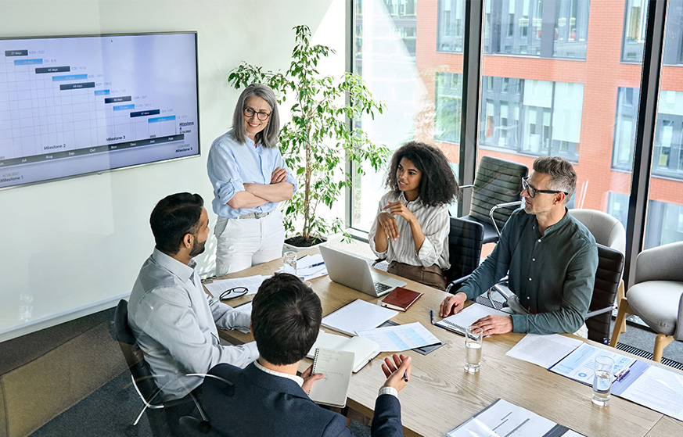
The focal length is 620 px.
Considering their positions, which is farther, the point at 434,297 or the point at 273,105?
the point at 273,105

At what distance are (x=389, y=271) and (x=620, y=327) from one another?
167 cm

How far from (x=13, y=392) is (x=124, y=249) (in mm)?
2135

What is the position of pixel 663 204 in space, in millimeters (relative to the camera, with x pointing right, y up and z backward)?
(2206, 96, -4211)

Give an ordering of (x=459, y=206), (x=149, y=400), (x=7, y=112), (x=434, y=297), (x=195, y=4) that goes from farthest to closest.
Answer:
1. (x=459, y=206)
2. (x=195, y=4)
3. (x=7, y=112)
4. (x=434, y=297)
5. (x=149, y=400)

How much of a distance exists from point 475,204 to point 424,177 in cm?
171

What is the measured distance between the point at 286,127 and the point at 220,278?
7.64 feet

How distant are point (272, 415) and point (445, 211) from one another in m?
2.00

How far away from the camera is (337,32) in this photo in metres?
5.84

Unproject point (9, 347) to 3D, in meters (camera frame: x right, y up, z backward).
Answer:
(-2.07, -0.80, -3.83)

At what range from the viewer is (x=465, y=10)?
16.3 feet

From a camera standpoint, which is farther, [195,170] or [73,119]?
[195,170]

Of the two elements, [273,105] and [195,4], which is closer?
[273,105]

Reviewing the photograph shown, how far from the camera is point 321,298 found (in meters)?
2.89

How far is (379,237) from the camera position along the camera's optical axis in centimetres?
340

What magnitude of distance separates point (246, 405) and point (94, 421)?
1.62 m

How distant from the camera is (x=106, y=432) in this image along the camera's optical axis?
2.97 meters

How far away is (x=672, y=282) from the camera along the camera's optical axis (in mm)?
3789

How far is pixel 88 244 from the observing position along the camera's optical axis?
4281 millimetres

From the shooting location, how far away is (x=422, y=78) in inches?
216

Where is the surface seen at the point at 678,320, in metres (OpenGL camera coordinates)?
(1.82, -0.55, -3.33)

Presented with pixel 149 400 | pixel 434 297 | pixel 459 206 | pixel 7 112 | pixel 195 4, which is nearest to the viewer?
pixel 149 400

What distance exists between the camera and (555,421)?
1.93 metres
